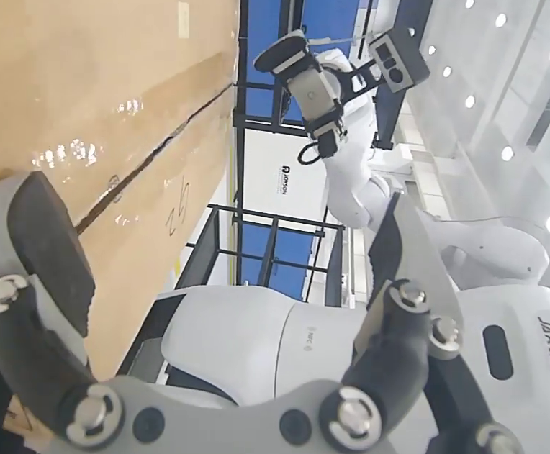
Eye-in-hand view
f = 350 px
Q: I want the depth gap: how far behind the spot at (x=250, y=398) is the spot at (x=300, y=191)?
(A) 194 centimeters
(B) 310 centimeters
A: (B)
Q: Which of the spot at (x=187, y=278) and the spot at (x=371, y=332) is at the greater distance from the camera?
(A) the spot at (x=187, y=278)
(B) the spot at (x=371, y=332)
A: (A)
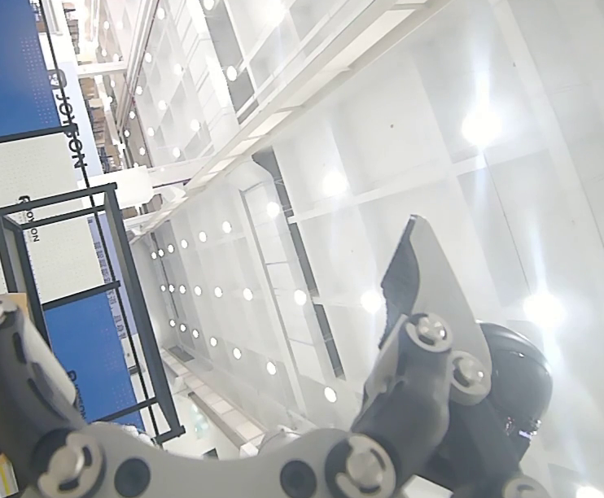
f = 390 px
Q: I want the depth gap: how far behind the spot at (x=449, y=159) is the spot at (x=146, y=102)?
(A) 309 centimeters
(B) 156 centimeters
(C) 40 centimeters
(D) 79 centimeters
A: (B)
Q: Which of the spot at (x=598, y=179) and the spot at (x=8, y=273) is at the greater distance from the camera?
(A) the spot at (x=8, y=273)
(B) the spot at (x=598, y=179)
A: (B)
